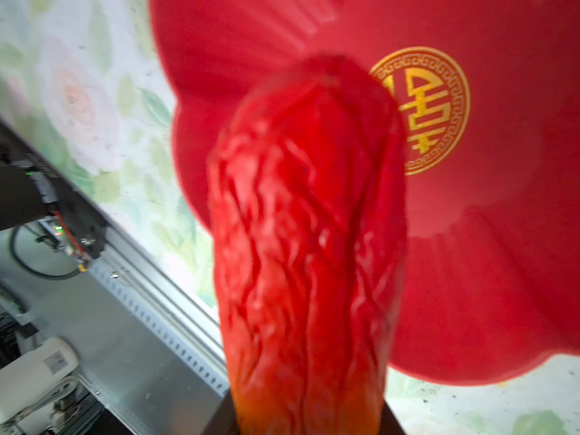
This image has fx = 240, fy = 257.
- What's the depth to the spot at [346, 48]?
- about 13.6 cm
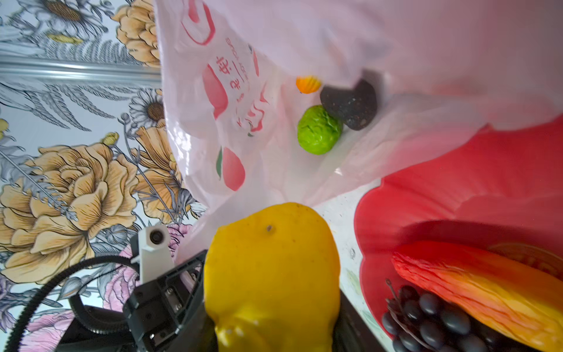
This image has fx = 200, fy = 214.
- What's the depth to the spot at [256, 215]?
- about 8.8 cm
